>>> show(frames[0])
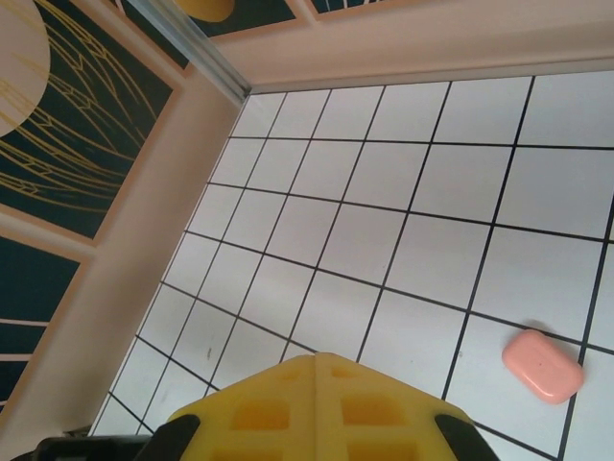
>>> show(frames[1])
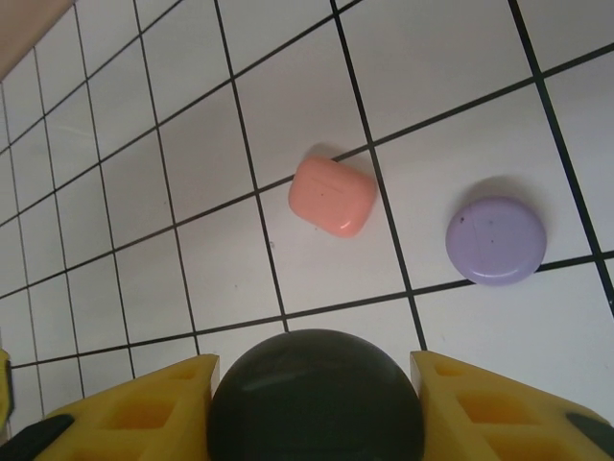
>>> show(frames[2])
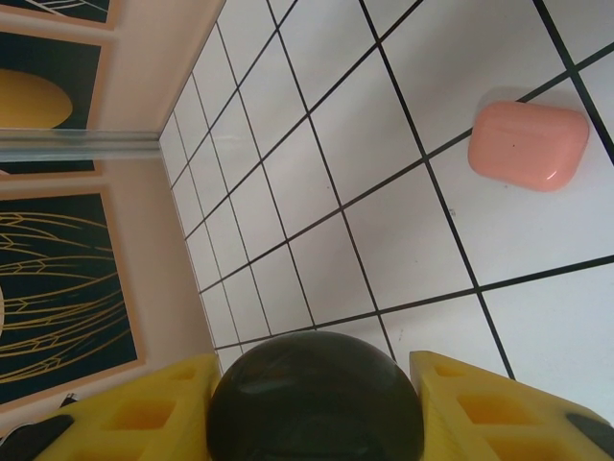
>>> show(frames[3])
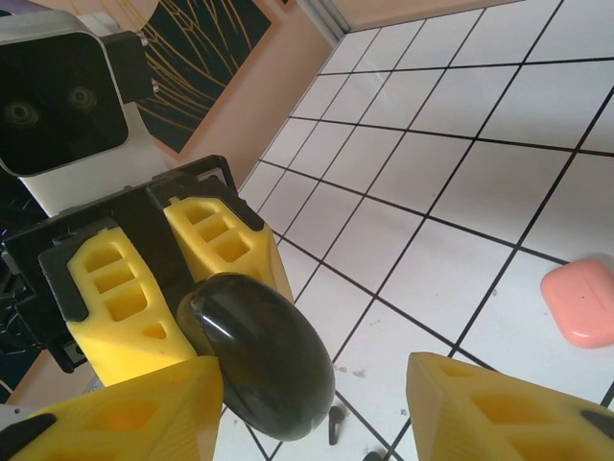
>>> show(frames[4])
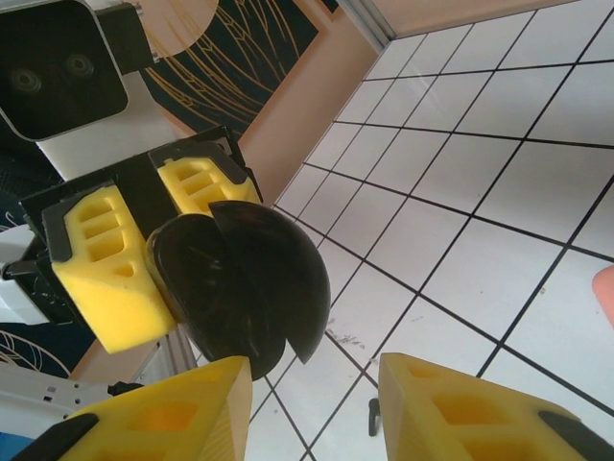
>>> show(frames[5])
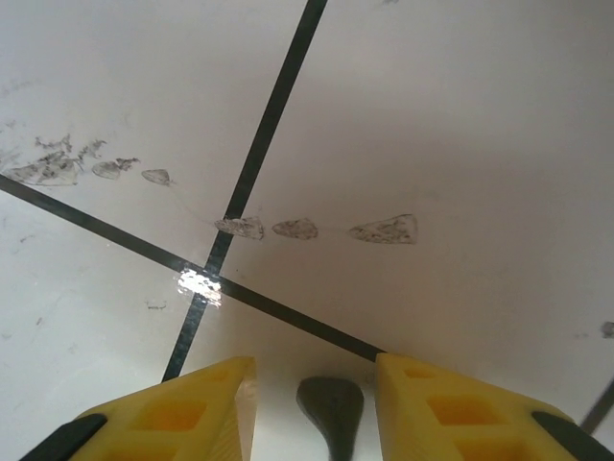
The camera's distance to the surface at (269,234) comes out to 91 millimetres.
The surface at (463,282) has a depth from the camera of 88 millimetres.
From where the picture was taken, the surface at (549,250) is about 84 millimetres away.
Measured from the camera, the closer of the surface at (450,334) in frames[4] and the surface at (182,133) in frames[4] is the surface at (450,334) in frames[4].
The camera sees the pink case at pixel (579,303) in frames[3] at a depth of 255 millimetres.
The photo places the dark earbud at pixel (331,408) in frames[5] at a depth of 92 millimetres.
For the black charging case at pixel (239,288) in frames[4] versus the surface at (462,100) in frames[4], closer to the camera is the black charging case at pixel (239,288) in frames[4].
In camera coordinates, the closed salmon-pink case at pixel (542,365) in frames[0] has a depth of 326 millimetres.
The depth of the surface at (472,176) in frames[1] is 221 millimetres.
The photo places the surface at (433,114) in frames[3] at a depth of 467 millimetres.
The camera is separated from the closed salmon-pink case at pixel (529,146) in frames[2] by 204 millimetres.
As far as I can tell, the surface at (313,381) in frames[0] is 74 millimetres from the camera.
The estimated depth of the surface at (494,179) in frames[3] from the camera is 368 millimetres.
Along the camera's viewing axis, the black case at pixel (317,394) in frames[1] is 74 millimetres out.
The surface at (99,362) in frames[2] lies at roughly 613 millimetres from the camera.
